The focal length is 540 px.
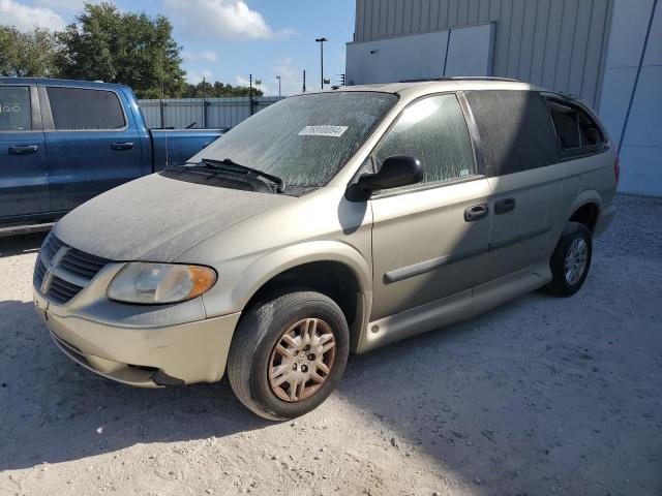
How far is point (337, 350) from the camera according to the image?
300 cm

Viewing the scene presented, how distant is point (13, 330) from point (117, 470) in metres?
1.91

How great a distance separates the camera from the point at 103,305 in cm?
251

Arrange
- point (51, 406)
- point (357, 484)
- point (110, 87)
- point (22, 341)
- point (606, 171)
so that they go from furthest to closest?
point (110, 87) > point (606, 171) > point (22, 341) > point (51, 406) > point (357, 484)

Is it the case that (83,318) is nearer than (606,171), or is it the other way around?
(83,318)

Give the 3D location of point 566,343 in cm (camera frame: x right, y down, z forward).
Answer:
(171, 69, 392)

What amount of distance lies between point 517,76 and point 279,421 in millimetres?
10502

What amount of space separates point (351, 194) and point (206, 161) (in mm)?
1203

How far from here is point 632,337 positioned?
13.3ft

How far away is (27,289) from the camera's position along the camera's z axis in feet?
15.3

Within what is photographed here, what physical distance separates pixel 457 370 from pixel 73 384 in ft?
7.72

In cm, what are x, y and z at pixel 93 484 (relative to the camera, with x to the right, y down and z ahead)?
(-106, 106, 242)

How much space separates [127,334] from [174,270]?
352 millimetres

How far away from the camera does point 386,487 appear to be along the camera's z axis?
8.02 ft

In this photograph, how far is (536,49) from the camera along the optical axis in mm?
10961

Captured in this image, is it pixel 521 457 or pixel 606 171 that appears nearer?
pixel 521 457

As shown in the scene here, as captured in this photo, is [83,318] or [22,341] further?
[22,341]

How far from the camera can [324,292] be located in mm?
3186

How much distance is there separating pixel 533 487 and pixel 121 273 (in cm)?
213

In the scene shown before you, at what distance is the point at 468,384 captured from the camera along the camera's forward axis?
3.31 metres

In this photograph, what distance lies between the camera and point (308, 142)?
333cm

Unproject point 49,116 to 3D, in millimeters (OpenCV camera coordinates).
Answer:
(-3003, -1405, 5758)

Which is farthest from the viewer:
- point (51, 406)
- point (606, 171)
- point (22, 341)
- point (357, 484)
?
point (606, 171)
